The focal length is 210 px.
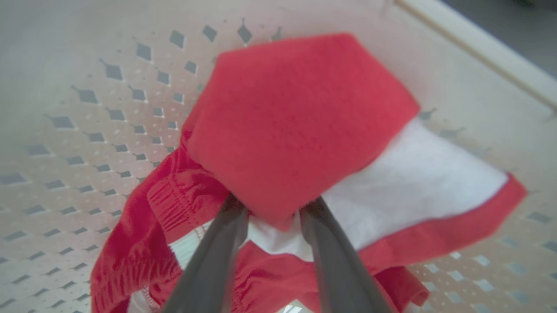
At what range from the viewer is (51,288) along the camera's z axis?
122mm

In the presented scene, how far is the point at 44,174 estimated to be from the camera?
3.64 inches
